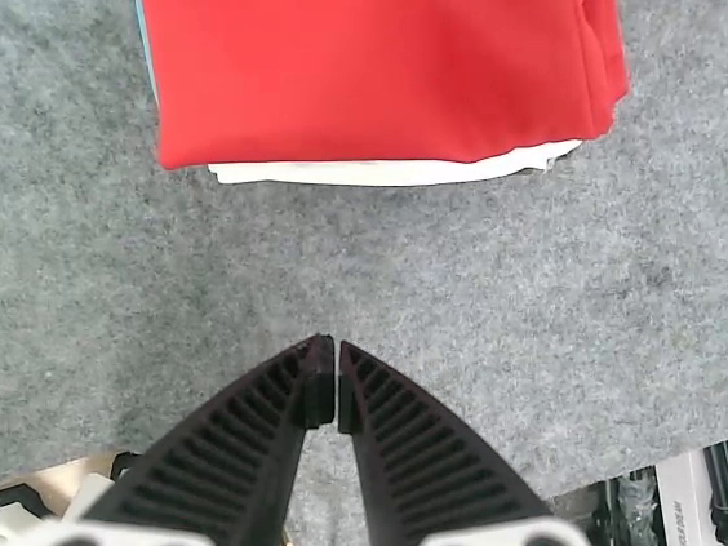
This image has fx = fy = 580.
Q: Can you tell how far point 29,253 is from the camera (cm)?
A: 24.3cm
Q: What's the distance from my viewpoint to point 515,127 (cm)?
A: 17.7cm
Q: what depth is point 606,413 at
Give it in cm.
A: 29.8cm
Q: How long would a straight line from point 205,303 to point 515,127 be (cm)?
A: 15.3cm
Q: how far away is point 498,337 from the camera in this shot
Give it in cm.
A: 28.0cm
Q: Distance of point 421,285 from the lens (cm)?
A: 26.9cm
